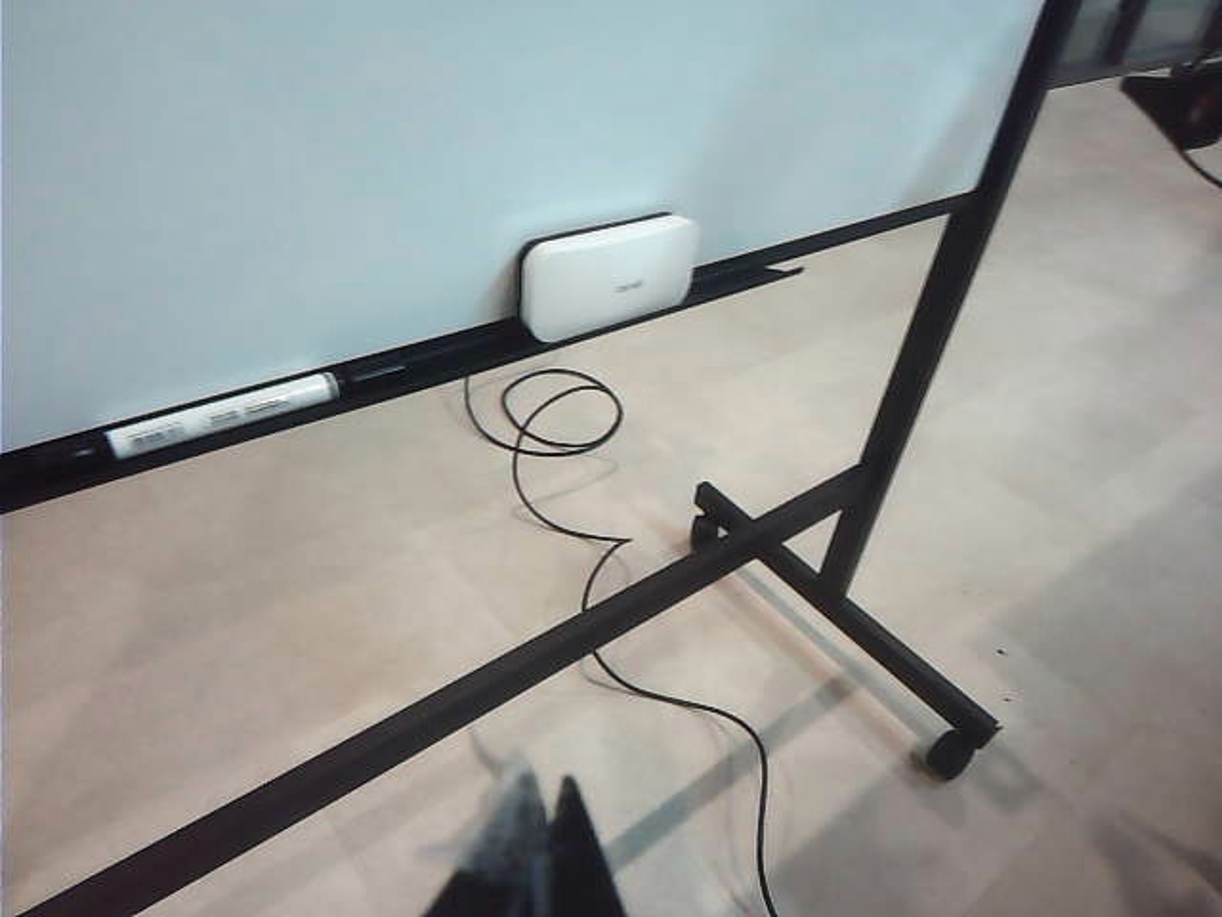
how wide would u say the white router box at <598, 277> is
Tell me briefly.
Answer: The white router box at <598, 277>: about 0.059 m.
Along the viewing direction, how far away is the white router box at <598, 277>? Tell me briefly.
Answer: Its depth is about 0.526 m.
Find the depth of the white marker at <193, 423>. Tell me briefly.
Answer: Roughly 0.426 m.
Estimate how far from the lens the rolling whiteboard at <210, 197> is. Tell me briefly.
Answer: 0.387 m or so.
